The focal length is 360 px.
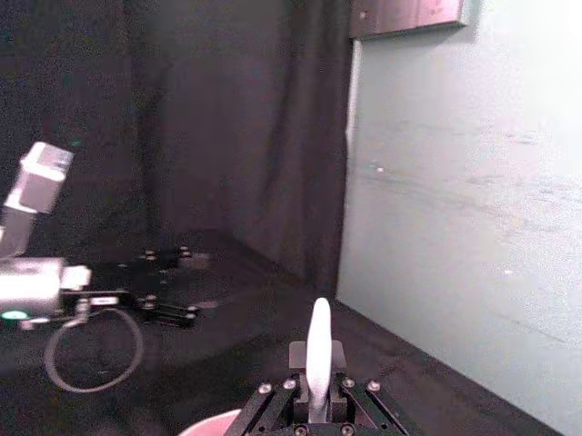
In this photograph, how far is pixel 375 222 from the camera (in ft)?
2.98

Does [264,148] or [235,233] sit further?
[235,233]

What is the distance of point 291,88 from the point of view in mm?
862

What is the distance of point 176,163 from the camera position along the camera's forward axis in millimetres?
836

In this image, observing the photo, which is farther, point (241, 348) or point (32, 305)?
point (241, 348)

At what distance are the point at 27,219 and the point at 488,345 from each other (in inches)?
31.62

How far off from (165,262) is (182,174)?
47.0 cm

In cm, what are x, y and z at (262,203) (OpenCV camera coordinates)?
(-7.4, -3.9, 94.6)

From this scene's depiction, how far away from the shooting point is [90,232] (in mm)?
770

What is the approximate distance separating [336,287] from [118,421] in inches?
29.15

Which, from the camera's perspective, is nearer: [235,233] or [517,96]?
[517,96]

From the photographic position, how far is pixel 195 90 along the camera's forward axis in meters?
0.80

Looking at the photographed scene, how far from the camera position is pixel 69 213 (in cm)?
73.6

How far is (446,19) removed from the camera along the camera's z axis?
2.155 feet

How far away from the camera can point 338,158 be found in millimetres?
911

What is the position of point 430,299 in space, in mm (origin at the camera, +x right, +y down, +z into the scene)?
(320, 185, 815)

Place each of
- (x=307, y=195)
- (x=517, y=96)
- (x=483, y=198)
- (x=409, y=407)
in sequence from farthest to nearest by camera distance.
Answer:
(x=307, y=195) > (x=483, y=198) > (x=517, y=96) > (x=409, y=407)

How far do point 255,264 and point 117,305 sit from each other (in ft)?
1.24

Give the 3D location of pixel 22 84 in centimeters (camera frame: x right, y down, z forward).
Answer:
(-48.2, -24.2, 63.7)

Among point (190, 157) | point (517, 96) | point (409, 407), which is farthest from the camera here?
point (190, 157)

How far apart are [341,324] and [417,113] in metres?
0.50

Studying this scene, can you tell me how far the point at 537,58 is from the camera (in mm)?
593

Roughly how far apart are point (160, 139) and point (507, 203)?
72.6 cm
